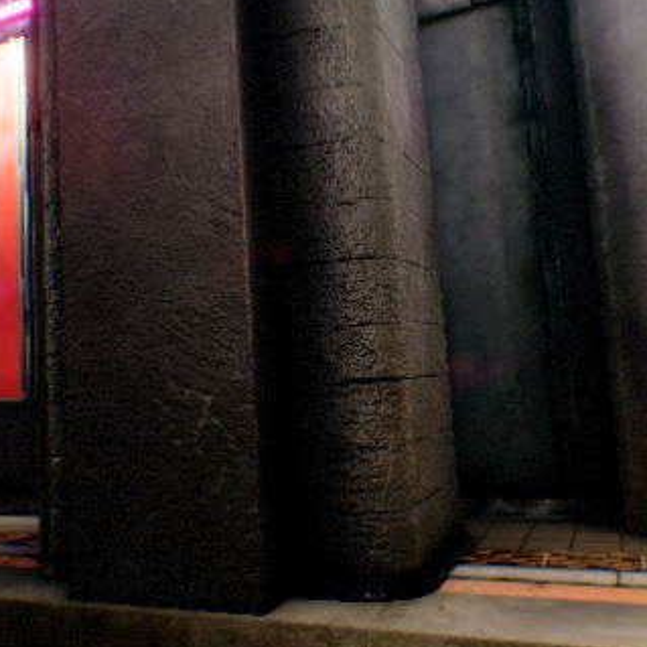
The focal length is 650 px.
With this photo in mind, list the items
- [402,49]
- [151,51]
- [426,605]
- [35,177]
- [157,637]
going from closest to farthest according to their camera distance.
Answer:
[426,605], [157,637], [151,51], [402,49], [35,177]

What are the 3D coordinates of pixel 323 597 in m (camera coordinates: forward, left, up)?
(4.08, -0.01, -1.69)

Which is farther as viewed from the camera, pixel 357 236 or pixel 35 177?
pixel 35 177

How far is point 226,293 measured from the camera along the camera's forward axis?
412 centimetres

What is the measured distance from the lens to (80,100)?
473 cm

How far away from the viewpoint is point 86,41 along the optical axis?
4732 millimetres

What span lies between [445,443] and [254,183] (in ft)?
7.74

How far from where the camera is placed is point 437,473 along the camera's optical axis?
4612 millimetres

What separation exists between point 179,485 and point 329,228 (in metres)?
1.91

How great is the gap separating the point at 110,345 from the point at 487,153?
3898mm

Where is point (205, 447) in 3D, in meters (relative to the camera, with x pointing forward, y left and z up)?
(4.13, 0.72, -0.76)

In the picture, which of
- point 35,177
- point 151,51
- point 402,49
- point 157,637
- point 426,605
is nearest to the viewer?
point 426,605

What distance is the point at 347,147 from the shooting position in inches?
168

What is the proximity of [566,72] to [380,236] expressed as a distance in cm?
274

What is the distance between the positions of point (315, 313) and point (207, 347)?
2.36 ft

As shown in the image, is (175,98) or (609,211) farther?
(609,211)

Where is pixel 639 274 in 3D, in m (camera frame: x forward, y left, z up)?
(4.76, -2.39, 0.37)

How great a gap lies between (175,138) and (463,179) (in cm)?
304

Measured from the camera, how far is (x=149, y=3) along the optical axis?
14.7 ft

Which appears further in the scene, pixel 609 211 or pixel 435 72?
pixel 435 72

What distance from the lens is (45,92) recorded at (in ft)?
18.0

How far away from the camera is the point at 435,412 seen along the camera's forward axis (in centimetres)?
472

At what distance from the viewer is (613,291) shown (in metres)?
4.92
